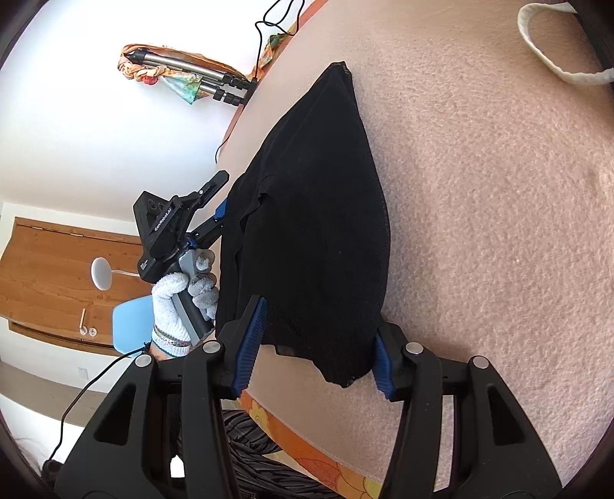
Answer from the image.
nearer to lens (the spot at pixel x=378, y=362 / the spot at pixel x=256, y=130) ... The spot at pixel x=378, y=362.
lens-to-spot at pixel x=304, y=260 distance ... 14.8 cm.
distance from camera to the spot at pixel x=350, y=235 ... 12.4 cm.
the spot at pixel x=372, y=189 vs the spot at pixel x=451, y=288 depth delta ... 3.5 cm.
